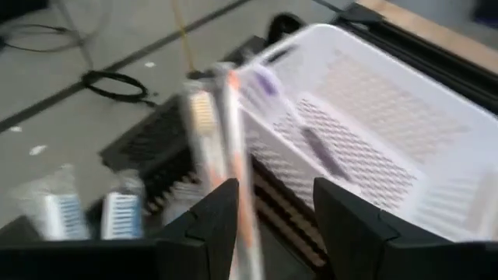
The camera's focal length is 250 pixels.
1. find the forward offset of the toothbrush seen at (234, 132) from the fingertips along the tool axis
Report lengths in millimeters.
62 millimeters
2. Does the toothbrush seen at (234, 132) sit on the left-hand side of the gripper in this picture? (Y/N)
Y
